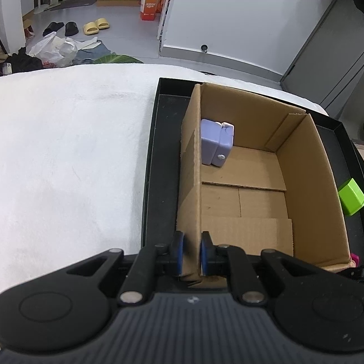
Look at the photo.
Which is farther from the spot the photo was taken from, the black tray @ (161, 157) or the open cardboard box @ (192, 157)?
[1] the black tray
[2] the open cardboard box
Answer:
1
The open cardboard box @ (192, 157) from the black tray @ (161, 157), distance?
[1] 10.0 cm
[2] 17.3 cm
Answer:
1
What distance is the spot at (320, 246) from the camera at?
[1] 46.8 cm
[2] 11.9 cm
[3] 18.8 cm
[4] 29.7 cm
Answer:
3
